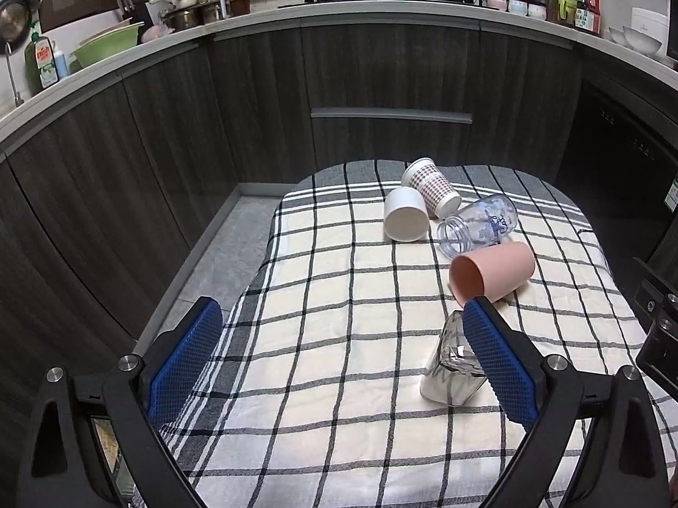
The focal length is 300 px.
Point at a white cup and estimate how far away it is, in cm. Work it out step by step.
Location: (406, 215)
Edges: (406, 186), (406, 242)
Size in the image = 242 - 186 = 56 px
Physical size: about 8.5 cm
Distance = focal length * physical size / size in the image = 300 * 8.5 / 56 = 45.5 cm
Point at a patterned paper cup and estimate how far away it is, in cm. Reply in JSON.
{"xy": [429, 187], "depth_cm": 48.2}
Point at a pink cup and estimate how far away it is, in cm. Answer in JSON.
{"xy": [491, 272], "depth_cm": 31.9}
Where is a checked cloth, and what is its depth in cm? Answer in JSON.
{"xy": [345, 324], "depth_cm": 35.6}
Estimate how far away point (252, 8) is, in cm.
130.8
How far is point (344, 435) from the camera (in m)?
0.25
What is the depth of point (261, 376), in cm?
29.5
